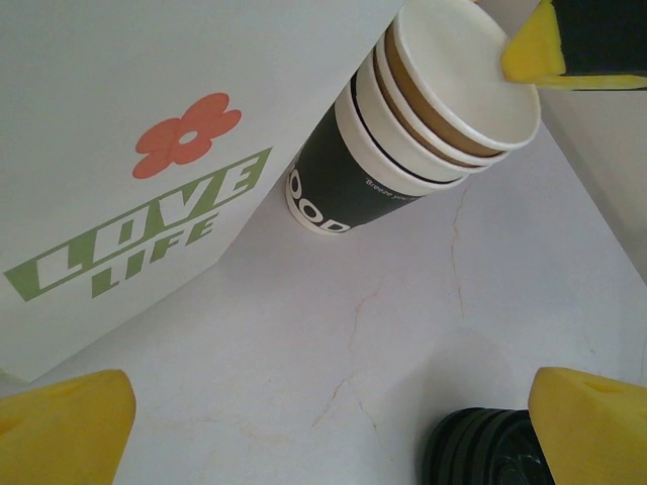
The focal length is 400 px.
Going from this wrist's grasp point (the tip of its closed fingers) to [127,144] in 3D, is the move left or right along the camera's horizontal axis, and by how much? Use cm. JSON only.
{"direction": "left", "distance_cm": 3.7}

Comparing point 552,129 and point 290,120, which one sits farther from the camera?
point 552,129

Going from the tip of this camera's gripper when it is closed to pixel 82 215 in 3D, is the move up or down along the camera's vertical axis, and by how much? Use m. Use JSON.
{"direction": "up", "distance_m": 0.040}

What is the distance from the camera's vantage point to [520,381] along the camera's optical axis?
0.330 m

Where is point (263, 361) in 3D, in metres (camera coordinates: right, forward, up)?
(-0.036, 0.236, -0.071)

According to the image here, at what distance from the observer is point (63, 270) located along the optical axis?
97 mm

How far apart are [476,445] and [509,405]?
0.360 feet

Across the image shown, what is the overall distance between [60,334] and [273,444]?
0.430 ft

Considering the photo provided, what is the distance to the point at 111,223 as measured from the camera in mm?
94

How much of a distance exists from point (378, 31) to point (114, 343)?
192 mm

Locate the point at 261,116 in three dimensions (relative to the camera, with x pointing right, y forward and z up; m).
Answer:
(-0.015, 0.097, 0.031)

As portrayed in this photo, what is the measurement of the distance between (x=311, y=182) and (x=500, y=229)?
238 mm

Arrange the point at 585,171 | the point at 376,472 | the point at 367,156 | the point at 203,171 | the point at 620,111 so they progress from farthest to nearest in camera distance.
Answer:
the point at 585,171 → the point at 620,111 → the point at 376,472 → the point at 367,156 → the point at 203,171

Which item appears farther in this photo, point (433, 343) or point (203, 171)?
point (433, 343)

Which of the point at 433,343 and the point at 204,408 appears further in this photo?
the point at 433,343

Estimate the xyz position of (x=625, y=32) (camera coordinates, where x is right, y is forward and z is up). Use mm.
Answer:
(119, 156, 83)

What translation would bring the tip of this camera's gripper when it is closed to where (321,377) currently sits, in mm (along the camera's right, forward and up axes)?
(-3, 156, -50)

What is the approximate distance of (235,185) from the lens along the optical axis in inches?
4.97

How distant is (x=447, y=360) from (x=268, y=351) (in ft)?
0.471

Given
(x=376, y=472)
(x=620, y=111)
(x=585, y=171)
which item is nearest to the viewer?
(x=376, y=472)

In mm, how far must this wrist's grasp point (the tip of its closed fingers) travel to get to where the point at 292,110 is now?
72

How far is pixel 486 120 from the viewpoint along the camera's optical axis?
0.174m

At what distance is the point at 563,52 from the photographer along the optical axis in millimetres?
170

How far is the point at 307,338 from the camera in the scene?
255mm

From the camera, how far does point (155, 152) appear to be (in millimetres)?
79

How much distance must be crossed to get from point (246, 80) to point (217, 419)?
0.623 ft

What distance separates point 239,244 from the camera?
0.257m
